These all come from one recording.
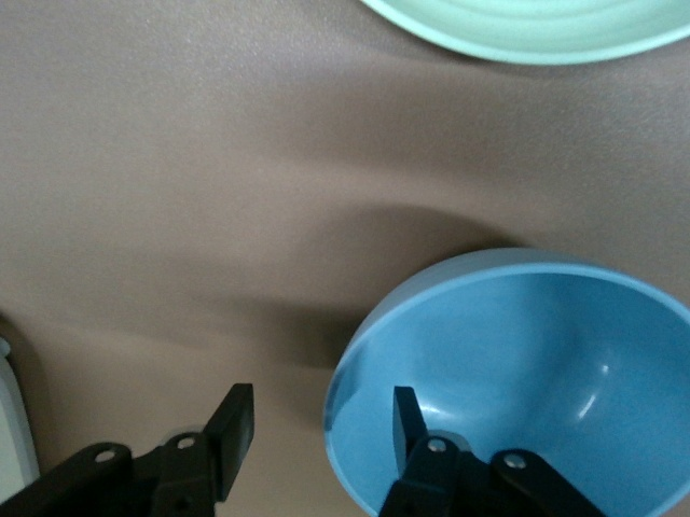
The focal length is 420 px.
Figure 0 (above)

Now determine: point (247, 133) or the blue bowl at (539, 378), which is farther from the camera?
The blue bowl at (539, 378).
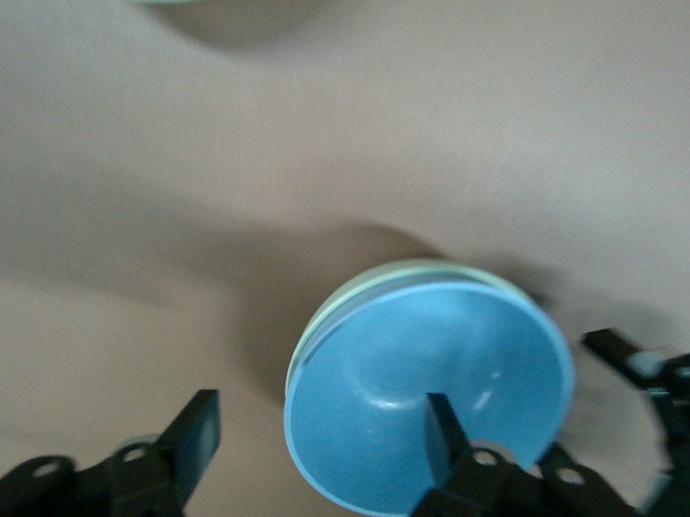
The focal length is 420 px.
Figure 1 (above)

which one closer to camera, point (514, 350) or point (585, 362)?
Point (514, 350).
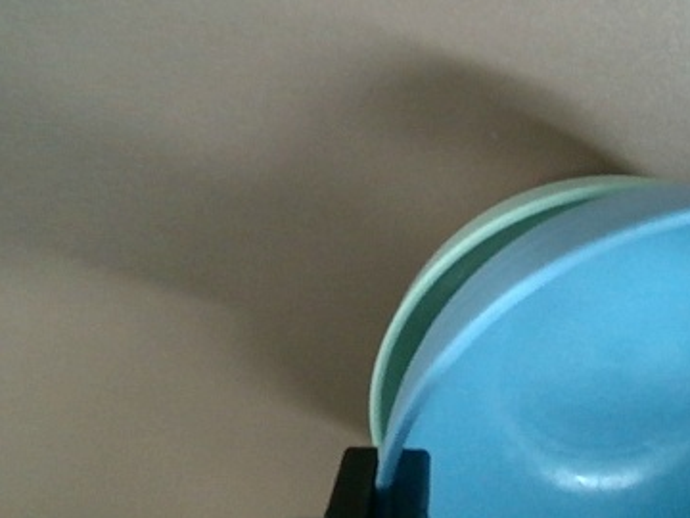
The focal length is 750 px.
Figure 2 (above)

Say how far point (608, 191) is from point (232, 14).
12.0 cm.
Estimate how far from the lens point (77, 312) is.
26.4 cm.
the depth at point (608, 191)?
19.6 cm.
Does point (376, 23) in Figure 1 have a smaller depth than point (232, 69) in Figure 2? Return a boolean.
True
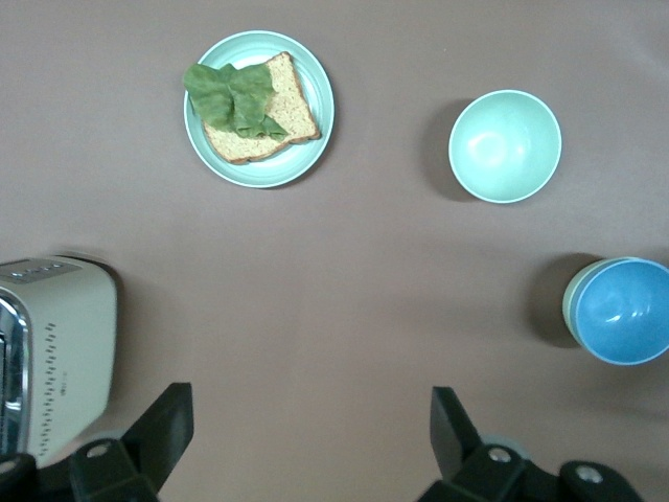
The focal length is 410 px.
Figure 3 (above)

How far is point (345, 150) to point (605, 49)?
35.6 cm.
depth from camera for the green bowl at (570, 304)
51.5 cm.
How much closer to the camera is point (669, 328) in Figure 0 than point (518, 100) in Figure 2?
8.8 cm.
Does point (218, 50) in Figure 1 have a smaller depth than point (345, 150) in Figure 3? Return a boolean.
True
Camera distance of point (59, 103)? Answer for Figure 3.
56.3 cm.
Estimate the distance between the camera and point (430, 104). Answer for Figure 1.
20.7 cm.
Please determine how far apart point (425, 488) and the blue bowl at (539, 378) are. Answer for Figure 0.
12.0 cm.
